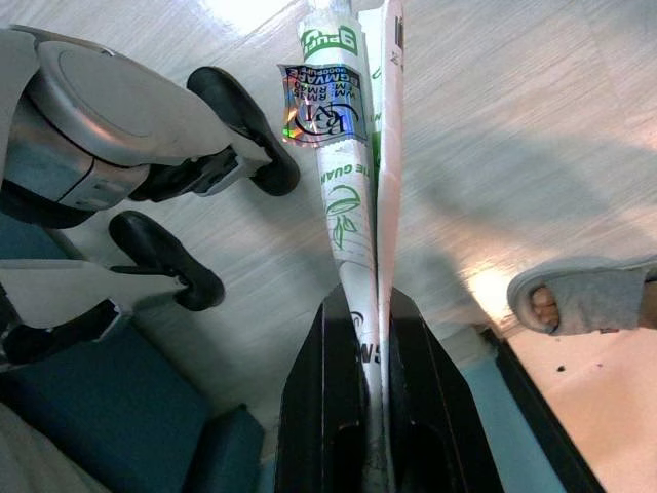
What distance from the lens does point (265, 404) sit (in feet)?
2.52

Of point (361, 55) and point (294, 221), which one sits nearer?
point (361, 55)

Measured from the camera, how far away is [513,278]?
0.65 metres

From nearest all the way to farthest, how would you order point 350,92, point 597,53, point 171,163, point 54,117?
1. point 350,92
2. point 54,117
3. point 171,163
4. point 597,53

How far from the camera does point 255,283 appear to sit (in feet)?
2.26

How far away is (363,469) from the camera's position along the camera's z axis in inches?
2.66

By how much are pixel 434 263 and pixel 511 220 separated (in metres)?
0.13

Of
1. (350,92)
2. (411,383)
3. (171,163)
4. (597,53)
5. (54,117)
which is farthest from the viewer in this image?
(597,53)

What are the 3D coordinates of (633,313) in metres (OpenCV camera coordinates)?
(0.432, 0.102, 0.586)

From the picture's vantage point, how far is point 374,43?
0.383 feet

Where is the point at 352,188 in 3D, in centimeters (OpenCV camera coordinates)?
(0.5, -1.2, 9.2)

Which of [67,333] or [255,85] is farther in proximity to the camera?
[255,85]

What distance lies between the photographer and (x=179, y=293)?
0.56 m

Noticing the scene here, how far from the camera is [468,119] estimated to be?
59.4 centimetres

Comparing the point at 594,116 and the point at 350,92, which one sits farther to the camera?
the point at 594,116

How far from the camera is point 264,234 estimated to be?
67.1 centimetres

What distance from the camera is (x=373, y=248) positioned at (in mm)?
86

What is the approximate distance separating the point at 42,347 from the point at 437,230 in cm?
51.6

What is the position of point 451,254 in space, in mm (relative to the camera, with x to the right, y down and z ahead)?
(191, 19, 648)

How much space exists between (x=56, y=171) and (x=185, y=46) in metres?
0.41

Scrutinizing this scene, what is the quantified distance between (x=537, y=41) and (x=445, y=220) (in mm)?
271

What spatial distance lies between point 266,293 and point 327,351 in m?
0.63
